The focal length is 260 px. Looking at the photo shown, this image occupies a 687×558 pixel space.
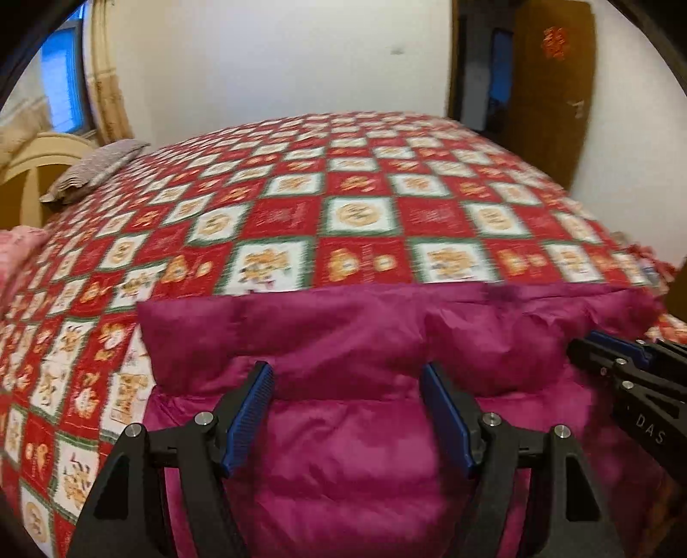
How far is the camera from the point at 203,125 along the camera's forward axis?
58.43 inches

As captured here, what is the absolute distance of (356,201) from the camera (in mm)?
335

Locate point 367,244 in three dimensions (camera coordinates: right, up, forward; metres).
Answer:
(0.023, 0.051, 0.271)

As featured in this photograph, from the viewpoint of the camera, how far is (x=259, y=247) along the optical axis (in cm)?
27.3

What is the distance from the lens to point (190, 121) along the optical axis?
142.2 centimetres

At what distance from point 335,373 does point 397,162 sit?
18.09 inches

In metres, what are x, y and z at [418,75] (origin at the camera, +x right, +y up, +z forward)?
(0.554, 1.650, 1.435)

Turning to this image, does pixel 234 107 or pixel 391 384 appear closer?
pixel 391 384

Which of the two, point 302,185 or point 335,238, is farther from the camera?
point 302,185

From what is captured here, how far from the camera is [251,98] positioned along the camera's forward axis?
4.697ft

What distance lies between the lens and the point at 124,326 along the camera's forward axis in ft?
0.663

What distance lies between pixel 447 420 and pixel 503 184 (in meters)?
0.483

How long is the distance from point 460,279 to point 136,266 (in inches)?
15.44

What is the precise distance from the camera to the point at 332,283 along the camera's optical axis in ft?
0.764

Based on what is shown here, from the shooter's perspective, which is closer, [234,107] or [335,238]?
[335,238]

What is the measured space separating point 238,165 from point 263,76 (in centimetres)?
155.7

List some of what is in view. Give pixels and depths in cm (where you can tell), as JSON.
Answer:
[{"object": "magenta puffer jacket", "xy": [352, 344], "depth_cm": 11.5}, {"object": "grey pillow", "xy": [93, 166]}]

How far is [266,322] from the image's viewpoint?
12.0 cm
